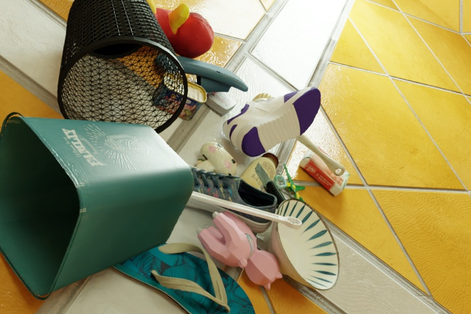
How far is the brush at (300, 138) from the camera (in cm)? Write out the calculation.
Edge pixels: (257, 94), (344, 173)
Physical size parallel to the image plane ≈ 26.3 cm
Apparent size = √((344 - 257)² + (173 - 94)²) = 118 px
Focal length ≈ 600 px
Depth = focal length × physical size / apparent size = 600 × 26.3 / 118 = 133.7 cm
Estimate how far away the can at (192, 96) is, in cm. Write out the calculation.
Edge pixels: (156, 105), (197, 78)
Physical size parallel to the image plane ≈ 10.0 cm
Apparent size = √((197 - 156)² + (105 - 78)²) = 49 px
Depth = focal length × physical size / apparent size = 600 × 10.0 / 49 = 122.4 cm
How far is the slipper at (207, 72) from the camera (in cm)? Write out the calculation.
Edge pixels: (156, 62), (247, 89)
Physical size parallel to the image plane ≈ 20.9 cm
Apparent size = √((247 - 156)² + (89 - 62)²) = 95 px
Depth = focal length × physical size / apparent size = 600 × 20.9 / 95 = 132.0 cm
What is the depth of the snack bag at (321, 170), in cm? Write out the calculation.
Edge pixels: (302, 158), (345, 186)
Physical size parallel to the image plane ≈ 11.8 cm
Apparent size = √((345 - 302)² + (186 - 158)²) = 51 px
Depth = focal length × physical size / apparent size = 600 × 11.8 / 51 = 138.8 cm
